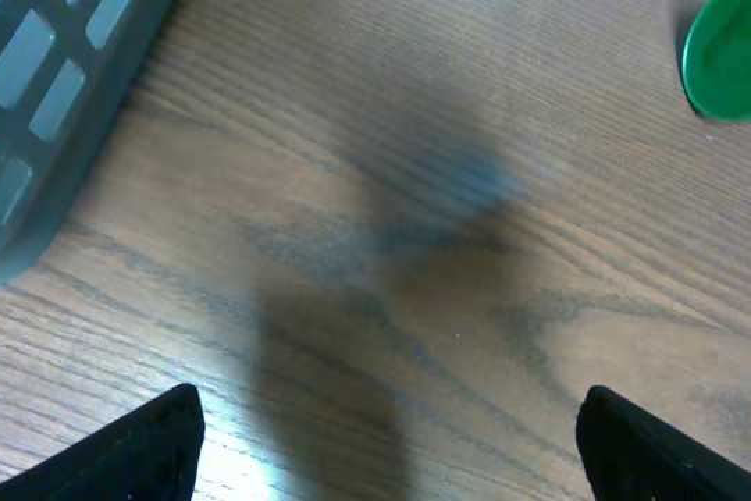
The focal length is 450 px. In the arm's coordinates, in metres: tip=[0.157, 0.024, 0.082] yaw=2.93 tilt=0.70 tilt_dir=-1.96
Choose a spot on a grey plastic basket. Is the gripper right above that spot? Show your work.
Grey plastic basket: pixel (39, 56)
Where the gripper would land: (350, 385)
Offset right in the picture ~ -0.099 m
Offset up in the picture ~ 0.096 m
Picture right, in the arm's axes = (cos(yaw), sin(yaw)) = (cos(2.93), sin(2.93)) = (-0.978, 0.210)
Picture up, in the arm's axes = (-sin(yaw), cos(yaw)) = (-0.210, -0.978)
Move = offset right * picture right + offset up * picture up = -0.099 * (-0.978, 0.210) + 0.096 * (-0.210, -0.978) = (0.077, -0.115) m
New position = tip + move = (0.157, 0.024) + (0.077, -0.115) = (0.234, -0.091) m
Length of the move = sqrt(0.077**2 + (-0.115)**2) = 0.138 m
Lined up (within 0.02 m)? 0.138 >= 0.02, so no
